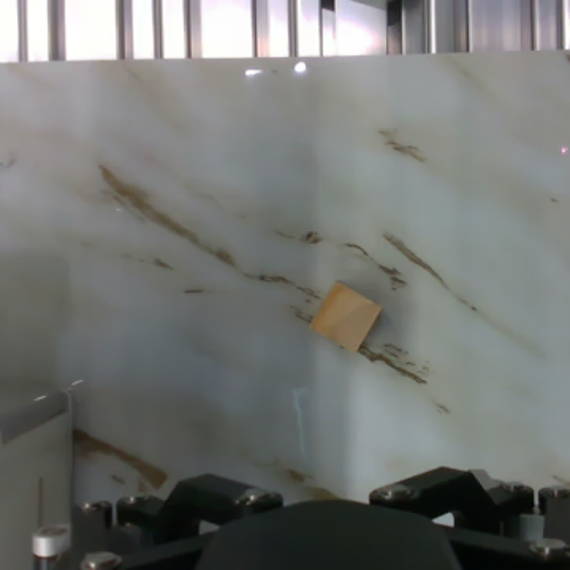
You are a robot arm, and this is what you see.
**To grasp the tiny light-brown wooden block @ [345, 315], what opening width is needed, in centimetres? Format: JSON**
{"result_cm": 2.9}

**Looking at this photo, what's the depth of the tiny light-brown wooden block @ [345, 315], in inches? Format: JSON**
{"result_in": 15.4}

